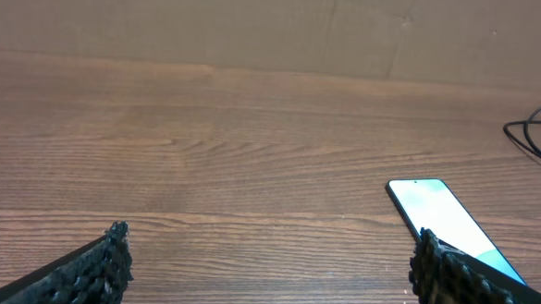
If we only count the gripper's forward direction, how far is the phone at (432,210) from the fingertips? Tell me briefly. Roughly 193 mm ahead of the tips.
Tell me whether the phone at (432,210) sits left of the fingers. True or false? false
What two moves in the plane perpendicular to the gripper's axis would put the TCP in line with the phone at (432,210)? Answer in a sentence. The gripper should go 173 mm to the right and 140 mm down.
